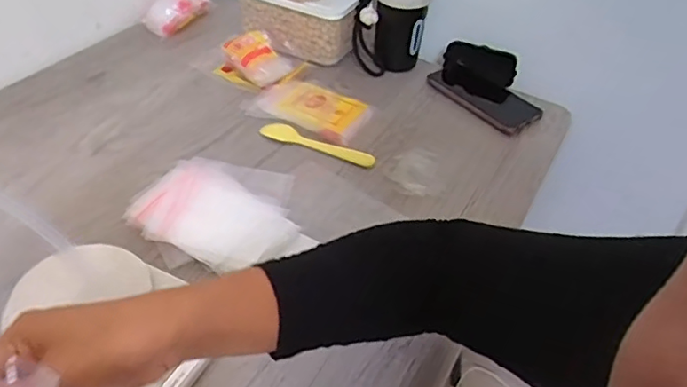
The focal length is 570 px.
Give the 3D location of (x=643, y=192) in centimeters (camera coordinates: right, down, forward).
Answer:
(45.2, -0.2, 86.3)

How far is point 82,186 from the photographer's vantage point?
0.67 metres

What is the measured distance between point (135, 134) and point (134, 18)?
0.29 meters

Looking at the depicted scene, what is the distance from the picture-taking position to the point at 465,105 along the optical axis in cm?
85.9

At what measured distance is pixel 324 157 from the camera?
727 millimetres

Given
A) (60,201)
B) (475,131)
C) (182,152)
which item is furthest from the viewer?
(475,131)

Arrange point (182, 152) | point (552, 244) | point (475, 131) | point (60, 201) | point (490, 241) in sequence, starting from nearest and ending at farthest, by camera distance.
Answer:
point (552, 244) → point (490, 241) → point (60, 201) → point (182, 152) → point (475, 131)

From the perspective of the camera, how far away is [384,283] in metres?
0.45

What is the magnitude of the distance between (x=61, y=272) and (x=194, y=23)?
58.0 centimetres

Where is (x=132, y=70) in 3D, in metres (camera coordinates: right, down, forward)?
(-0.310, -0.181, 0.842)

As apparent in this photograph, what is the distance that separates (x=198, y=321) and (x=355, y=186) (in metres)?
0.36

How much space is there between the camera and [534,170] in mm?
753

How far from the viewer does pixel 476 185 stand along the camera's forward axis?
72.7cm

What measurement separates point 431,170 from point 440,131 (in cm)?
11.3

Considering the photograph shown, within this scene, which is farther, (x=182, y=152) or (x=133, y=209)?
(x=182, y=152)

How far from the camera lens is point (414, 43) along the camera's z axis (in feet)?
2.95

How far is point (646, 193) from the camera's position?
86.4 cm

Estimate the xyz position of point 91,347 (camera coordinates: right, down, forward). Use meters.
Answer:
(-0.142, 0.087, 0.324)

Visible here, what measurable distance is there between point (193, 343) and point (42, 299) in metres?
0.23

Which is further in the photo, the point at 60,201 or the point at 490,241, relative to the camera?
the point at 60,201

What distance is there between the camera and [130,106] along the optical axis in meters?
0.78

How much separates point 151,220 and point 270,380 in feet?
0.70
